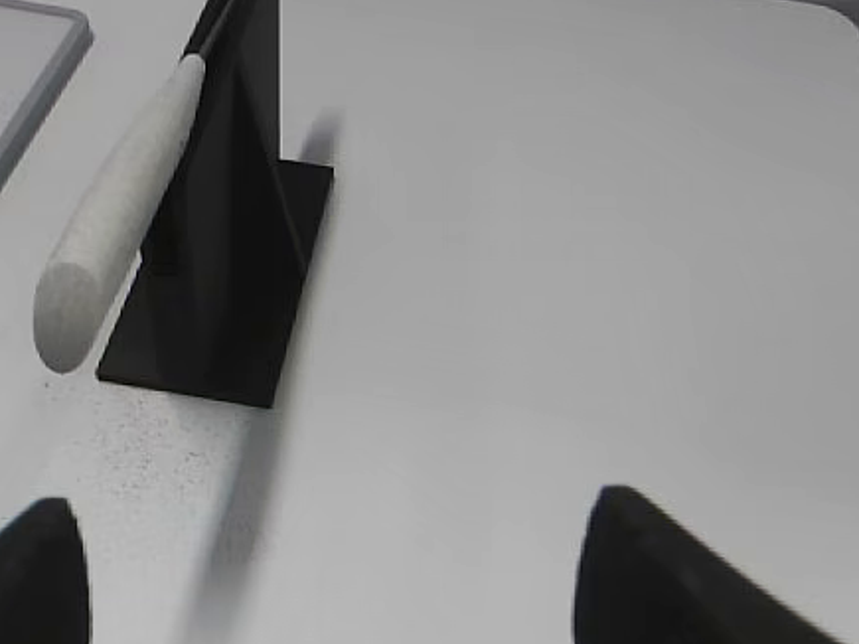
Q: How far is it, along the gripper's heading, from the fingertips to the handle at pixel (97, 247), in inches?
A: I'd say 6.3 in.
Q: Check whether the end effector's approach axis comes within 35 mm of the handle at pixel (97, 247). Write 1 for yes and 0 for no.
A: 0
